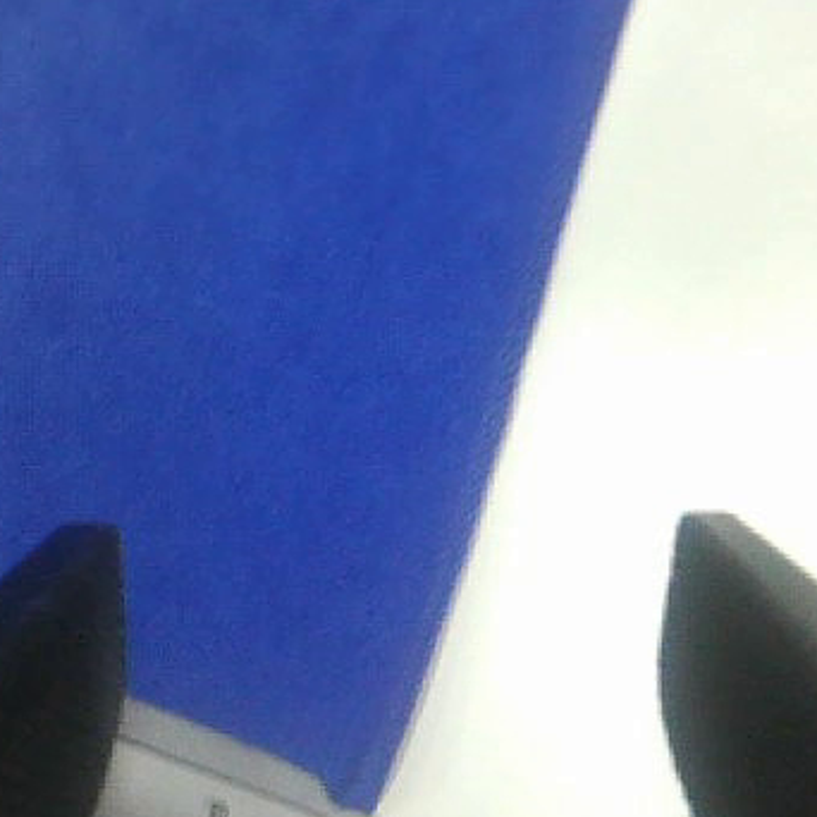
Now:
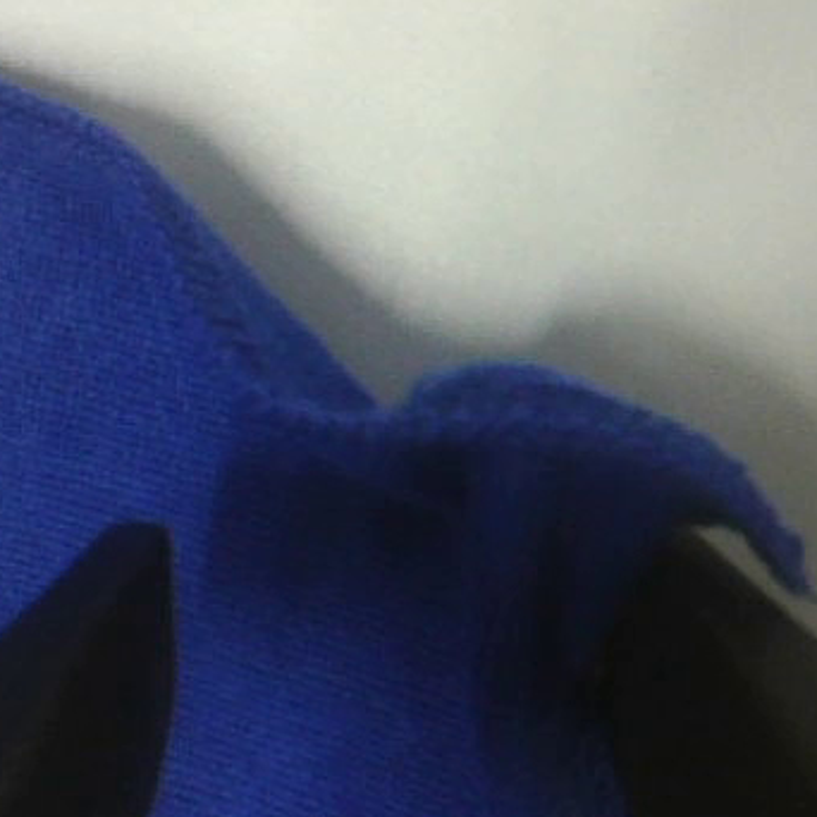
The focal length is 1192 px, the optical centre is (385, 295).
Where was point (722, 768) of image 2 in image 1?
on the gripper
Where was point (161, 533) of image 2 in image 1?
on the gripper
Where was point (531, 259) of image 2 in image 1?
out of view
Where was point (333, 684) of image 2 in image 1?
out of view
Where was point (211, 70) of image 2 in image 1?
out of view
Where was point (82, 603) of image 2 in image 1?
on the gripper
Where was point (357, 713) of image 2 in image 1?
out of view
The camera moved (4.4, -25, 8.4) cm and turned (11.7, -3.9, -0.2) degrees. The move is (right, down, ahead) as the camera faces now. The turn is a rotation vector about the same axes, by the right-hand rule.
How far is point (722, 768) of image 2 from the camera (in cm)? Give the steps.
Same point in image 1: it moves with the camera, so can't triangulate
Depth by eye: about 8.8 cm
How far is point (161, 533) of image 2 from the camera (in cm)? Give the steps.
Same point in image 1: it moves with the camera, so can't triangulate
Depth by eye: about 11.3 cm
